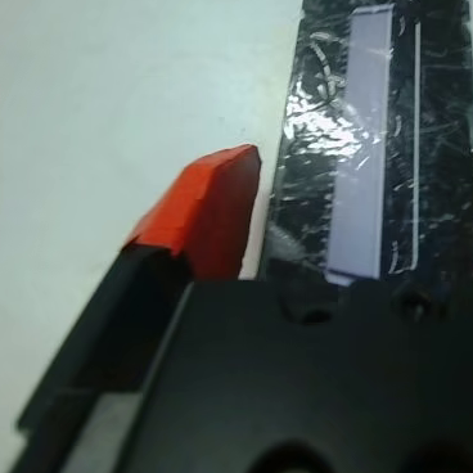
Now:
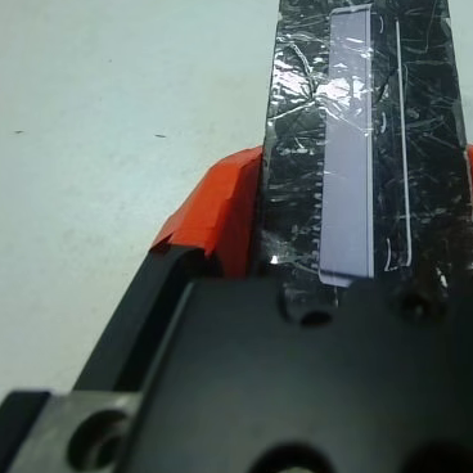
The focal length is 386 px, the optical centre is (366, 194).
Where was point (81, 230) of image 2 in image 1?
out of view
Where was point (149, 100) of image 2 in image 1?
out of view
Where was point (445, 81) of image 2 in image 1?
moved
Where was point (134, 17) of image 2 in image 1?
out of view
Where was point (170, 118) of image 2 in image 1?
out of view
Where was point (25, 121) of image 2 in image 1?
out of view
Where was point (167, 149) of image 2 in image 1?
out of view
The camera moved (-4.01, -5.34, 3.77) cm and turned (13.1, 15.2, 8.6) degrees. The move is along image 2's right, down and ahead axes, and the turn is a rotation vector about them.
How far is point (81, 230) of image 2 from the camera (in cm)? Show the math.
In image 1: out of view, so can't triangulate
Depth ≈ 12.0 cm
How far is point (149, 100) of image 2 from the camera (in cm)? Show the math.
In image 1: out of view, so can't triangulate
Depth ≈ 15.7 cm
